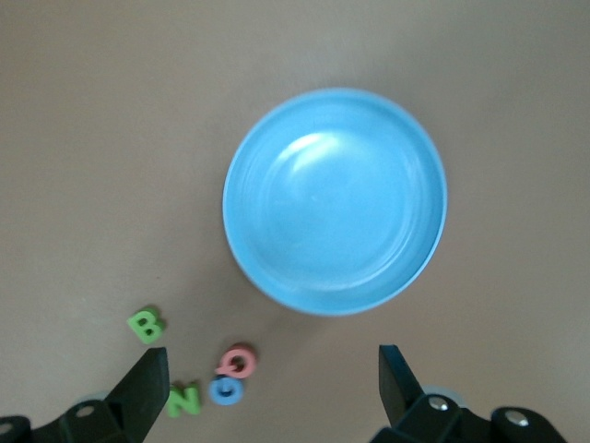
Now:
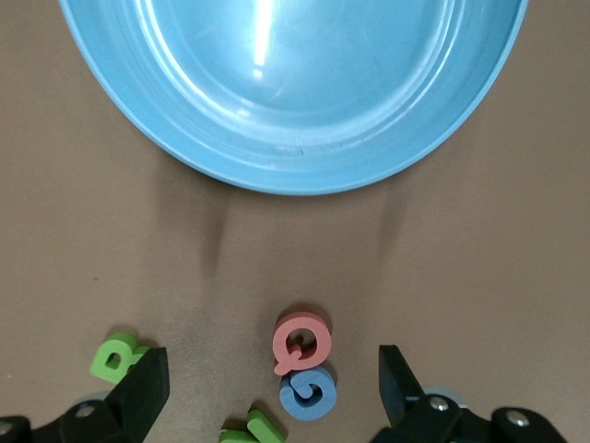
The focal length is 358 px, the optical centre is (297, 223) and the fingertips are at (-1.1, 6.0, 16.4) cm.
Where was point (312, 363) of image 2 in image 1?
[238, 375]
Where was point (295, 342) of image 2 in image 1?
[235, 361]
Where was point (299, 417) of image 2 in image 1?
[214, 399]
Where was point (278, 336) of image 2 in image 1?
[229, 354]
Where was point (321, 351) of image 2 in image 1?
[246, 372]
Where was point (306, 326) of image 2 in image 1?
[245, 356]
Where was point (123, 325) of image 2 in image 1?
[156, 305]
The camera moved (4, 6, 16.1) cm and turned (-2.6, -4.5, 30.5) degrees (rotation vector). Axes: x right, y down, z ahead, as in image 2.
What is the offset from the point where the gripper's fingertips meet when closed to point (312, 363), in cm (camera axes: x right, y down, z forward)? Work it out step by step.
Match in image 1: (238, 375)
Lens distortion: small
With the camera's turn undone = (238, 375) rotated by (2.6, 4.5, -30.5) degrees = (345, 358)
Shift in x = 345 - 312 = 33 px
Pixels from centre = 345 - 297 = 48 px
Depth = (focal length · move right - pixels from centre · move ahead) / shift = (358 · 4 - 48 · 16.1) / 33 = (1432 - 772.8) / 33 = 659.2 / 33 = 20.0 cm
Right of the camera = (x - centre x) · depth / focal length = (312 - 297) · 20.0 / 358 = 0.8 cm
Down from the camera = (y - centre y) · depth / focal length = (363 - 223) · 20.0 / 358 = 7.8 cm
From the fingertips = (right, down, depth) - fingertips = (0.8, 7.8, 20.0) - (-1.1, 6.0, 16.4) = (1.9, 1.8, 3.6) cm
Would closing now pinch that exact spot? no
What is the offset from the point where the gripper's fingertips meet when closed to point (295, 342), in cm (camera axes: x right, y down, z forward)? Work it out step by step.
Match in image 1: (235, 361)
Lens distortion: small
With the camera's turn undone = (235, 361) rotated by (2.6, 4.5, -30.5) degrees = (336, 348)
Shift in x = 336 - 295 = 41 px
Pixels from centre = 336 - 297 = 39 px
Depth = (focal length · move right - pixels from centre · move ahead) / shift = (358 · 4 - 39 · 16.1) / 41 = (1432 - 627.9) / 41 = 804.1 / 41 = 19.6 cm
Right of the camera = (x - centre x) · depth / focal length = (295 - 297) · 19.6 / 358 = -0.1 cm
Down from the camera = (y - centre y) · depth / focal length = (342 - 223) · 19.6 / 358 = 6.5 cm
From the fingertips = (right, down, depth) - fingertips = (-0.1, 6.5, 19.6) - (-1.1, 6.0, 16.4) = (1.0, 0.5, 3.2) cm
Would closing now pinch that exact spot? no
